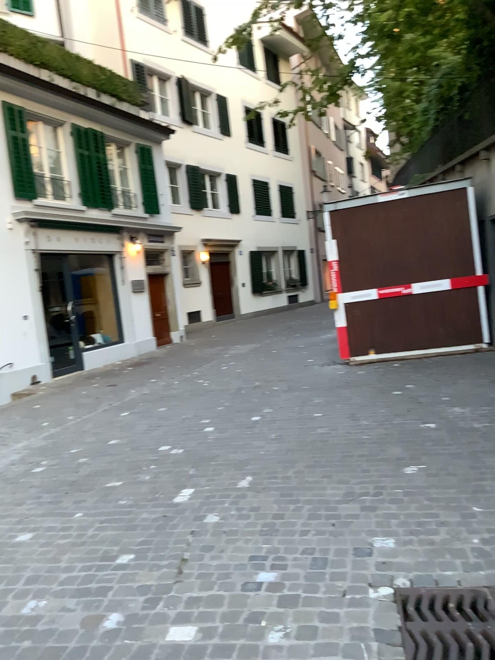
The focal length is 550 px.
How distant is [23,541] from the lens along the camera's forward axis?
331 cm

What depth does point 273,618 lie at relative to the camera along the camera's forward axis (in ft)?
7.46

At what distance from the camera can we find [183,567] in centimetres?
277

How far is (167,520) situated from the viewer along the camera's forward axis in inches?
132

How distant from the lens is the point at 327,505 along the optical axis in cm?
330

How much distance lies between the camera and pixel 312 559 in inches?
106

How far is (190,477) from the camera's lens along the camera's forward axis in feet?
13.5

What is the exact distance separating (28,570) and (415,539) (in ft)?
6.70

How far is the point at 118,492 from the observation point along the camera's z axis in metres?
3.97

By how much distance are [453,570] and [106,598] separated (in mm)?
1618

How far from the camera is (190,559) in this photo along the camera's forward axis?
112 inches

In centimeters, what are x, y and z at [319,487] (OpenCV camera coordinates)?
(48, 108, 360)

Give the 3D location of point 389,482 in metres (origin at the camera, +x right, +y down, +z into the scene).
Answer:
(0.92, 1.02, 3.53)

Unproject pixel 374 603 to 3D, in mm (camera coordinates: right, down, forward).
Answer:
(533, 1173, 2297)
